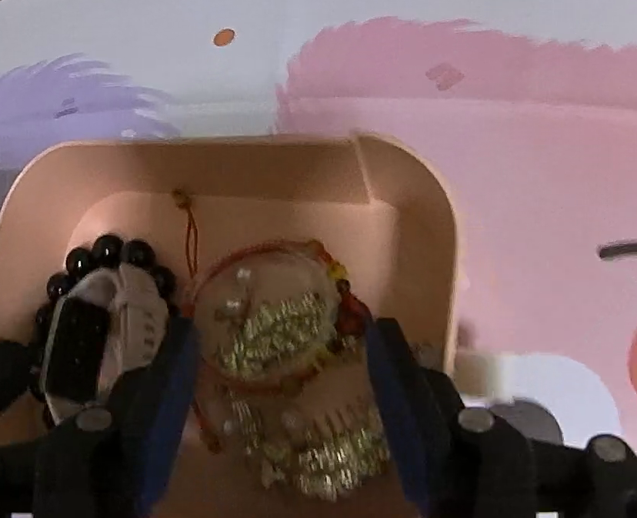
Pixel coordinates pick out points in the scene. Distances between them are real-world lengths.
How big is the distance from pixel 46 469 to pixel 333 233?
13.4 cm

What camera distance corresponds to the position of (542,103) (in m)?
0.178

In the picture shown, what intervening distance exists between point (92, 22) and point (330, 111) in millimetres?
188

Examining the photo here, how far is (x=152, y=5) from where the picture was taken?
9.70 inches

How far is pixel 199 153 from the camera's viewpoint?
0.158 m

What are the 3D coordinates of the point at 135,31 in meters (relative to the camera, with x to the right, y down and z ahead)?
(-0.109, -0.135, 0.243)

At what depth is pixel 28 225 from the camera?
176 mm

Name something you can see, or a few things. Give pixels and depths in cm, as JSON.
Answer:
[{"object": "gold hair comb", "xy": [343, 455], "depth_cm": 15.0}]

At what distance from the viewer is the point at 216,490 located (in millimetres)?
157

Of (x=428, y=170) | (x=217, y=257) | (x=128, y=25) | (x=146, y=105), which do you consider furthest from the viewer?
(x=128, y=25)

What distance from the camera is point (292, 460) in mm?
150

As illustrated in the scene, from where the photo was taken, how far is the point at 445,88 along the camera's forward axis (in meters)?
0.190

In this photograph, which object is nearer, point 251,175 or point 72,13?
point 251,175

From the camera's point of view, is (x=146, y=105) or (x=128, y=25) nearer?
(x=146, y=105)

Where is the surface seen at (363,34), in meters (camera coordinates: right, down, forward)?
(0.023, -0.107, 0.207)

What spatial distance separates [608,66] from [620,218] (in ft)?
0.251

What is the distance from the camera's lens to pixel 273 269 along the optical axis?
178mm

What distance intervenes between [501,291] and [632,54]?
138 mm
